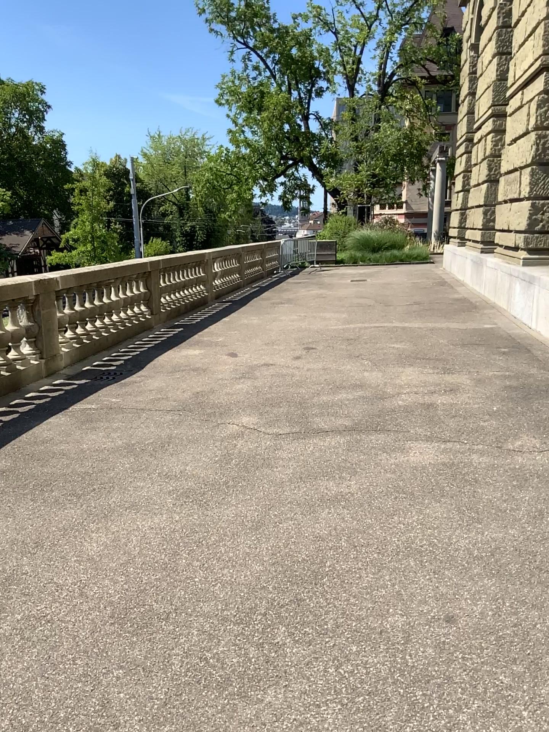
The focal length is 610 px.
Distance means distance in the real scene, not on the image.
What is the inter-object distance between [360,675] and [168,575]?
0.99 meters

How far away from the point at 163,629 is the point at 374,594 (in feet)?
2.78

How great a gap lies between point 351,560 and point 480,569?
0.56m

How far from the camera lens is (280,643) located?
219 centimetres

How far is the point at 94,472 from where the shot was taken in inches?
152

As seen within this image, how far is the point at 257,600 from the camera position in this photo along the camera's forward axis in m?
2.44

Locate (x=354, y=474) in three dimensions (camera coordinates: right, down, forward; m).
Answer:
(0.49, 0.70, 3.63)

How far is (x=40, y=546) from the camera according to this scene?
2967 mm

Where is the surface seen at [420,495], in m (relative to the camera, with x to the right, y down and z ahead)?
(0.81, 0.76, 3.37)

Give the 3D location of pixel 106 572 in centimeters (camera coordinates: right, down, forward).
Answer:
(-74, 95, 270)

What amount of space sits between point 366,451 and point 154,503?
143 cm

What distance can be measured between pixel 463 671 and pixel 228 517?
142 centimetres

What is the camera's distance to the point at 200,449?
4148mm

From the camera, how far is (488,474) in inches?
143

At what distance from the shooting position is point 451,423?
4504 mm

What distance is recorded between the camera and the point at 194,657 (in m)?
2.14

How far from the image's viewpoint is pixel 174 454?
4066 mm
